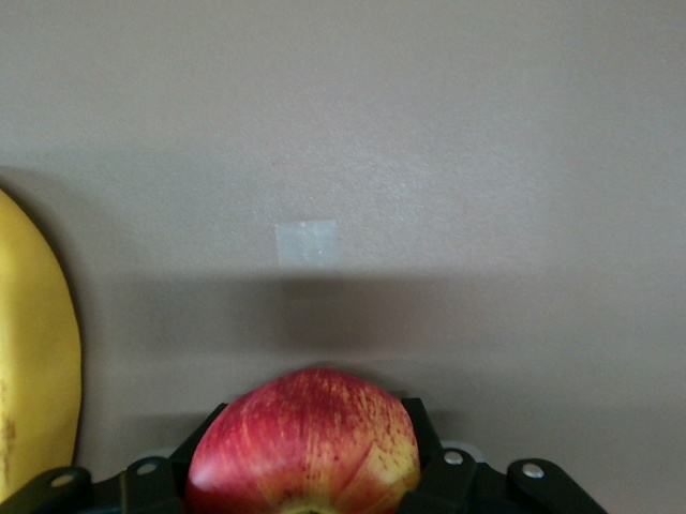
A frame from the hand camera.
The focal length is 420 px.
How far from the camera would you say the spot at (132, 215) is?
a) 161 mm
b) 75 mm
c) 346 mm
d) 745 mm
a
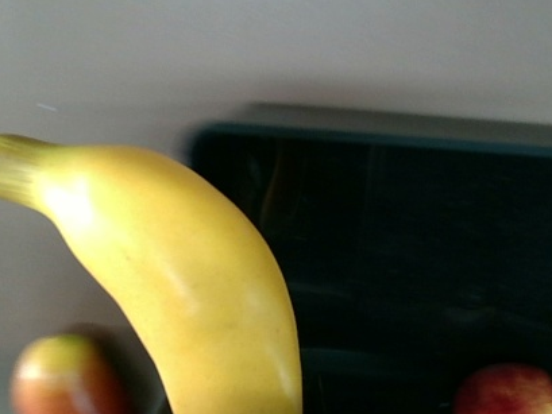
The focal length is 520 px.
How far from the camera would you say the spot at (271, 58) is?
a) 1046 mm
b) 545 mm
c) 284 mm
c
